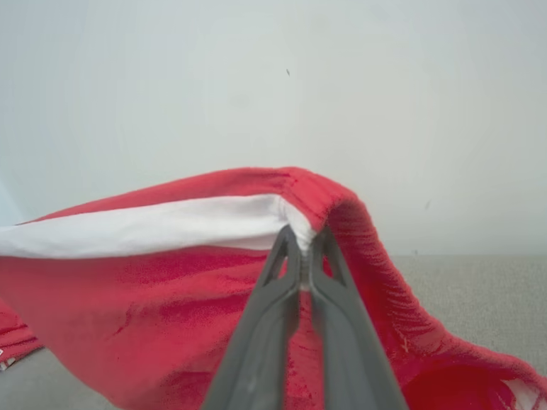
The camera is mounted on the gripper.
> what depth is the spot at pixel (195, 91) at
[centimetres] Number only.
62.5
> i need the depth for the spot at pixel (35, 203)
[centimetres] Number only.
103.9
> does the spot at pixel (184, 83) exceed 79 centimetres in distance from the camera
Nope.
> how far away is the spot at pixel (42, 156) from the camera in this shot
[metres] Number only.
0.921
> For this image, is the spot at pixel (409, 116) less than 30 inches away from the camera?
Yep.
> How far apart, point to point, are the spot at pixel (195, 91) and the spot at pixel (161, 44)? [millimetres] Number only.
96
